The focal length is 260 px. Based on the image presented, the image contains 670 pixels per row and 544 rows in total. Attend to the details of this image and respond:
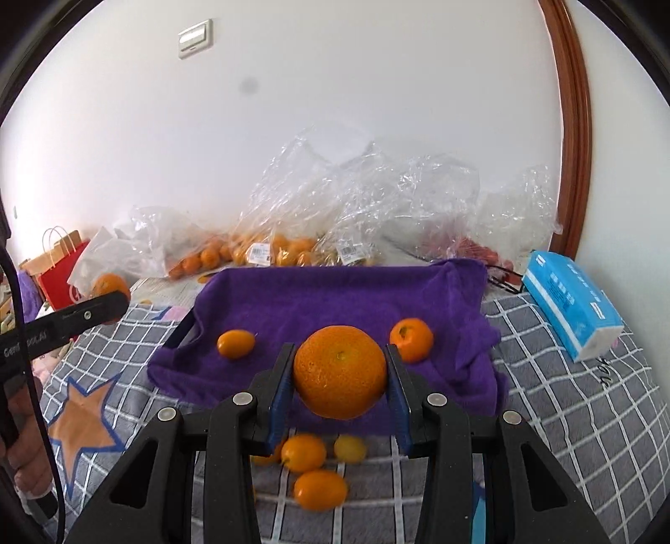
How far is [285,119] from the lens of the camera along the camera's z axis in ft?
1.299

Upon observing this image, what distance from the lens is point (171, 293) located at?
384mm

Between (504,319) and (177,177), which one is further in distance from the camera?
(177,177)

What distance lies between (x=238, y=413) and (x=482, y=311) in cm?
30.6

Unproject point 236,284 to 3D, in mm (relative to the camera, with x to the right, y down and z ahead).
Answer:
(-150, 0, 354)

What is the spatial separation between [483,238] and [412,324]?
0.260 metres

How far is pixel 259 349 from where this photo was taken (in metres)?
0.268

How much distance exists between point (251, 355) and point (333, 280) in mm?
149

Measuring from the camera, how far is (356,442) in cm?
16.3

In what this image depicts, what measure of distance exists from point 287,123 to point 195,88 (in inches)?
9.36

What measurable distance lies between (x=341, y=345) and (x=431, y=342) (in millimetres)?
155

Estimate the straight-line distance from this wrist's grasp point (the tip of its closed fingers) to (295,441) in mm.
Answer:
86

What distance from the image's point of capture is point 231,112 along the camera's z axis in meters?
0.389

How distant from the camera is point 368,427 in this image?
0.176m

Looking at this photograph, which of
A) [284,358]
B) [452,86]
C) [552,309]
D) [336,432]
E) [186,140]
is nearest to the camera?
[284,358]

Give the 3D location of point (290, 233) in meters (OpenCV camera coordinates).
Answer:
(-0.083, -0.087, 0.422)

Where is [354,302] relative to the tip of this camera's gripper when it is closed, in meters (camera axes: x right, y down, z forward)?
(0.017, -0.014, 0.196)

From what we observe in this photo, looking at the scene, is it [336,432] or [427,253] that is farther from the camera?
[427,253]

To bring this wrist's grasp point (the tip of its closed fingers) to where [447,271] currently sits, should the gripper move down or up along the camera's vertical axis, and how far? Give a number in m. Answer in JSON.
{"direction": "up", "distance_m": 0.054}

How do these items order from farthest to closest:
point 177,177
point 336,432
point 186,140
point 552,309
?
1. point 177,177
2. point 186,140
3. point 552,309
4. point 336,432

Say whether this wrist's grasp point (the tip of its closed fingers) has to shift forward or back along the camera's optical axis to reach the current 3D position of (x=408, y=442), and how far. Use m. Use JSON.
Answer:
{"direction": "back", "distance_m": 0.066}

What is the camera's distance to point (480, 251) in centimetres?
36.1

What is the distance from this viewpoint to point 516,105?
32.0 centimetres

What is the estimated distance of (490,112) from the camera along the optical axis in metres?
0.343

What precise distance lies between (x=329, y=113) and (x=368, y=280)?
308 millimetres

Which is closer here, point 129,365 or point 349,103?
point 129,365

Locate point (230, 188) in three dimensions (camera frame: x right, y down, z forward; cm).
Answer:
(-22.5, -20.0, 47.2)
